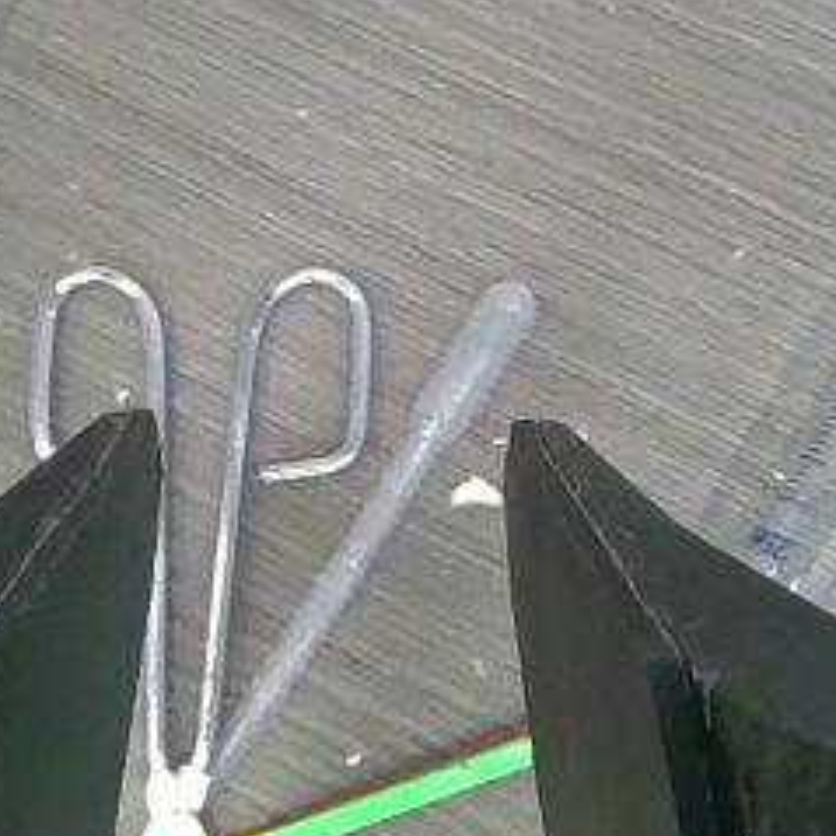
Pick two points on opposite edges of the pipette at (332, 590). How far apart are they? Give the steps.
Real size ≈ 12.5 cm
Edge pixels: (220, 770), (524, 284)
Size in pixels = √((524 − 220)² + (770 − 284)²) = 573 px
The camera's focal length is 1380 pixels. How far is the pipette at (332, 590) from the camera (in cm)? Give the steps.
Depth = focal length × real size / size in pixels = 1380 × 12.5 / 573 = 30.1 cm
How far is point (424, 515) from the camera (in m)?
0.307
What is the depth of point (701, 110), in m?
0.324
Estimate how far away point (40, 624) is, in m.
0.093
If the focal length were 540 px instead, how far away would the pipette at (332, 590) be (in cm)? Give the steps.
Depth = focal length × real size / size in pixels = 540 × 12.5 / 573 = 11.8 cm
